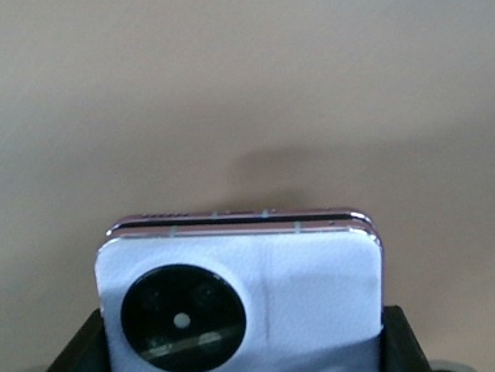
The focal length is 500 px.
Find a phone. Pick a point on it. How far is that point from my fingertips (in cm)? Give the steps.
Where the fingertips would meet: at (248, 320), depth ≈ 16.4 cm
Phone: at (242, 316), depth ≈ 12.7 cm
Ahead = object depth - fingertip depth = 12.7 - 16.4 = -3.7 cm
Right of the fingertips ≈ 0.1 cm
Down from the fingertips ≈ -1.5 cm
Distance = sqrt(ahead^2 + right^2 + down^2) = sqrt((-3.7)^2 + 0.1^2 + (-1.5)^2) = 4.0 cm
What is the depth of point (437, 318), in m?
0.210
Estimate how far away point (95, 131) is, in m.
0.191
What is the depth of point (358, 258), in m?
0.126
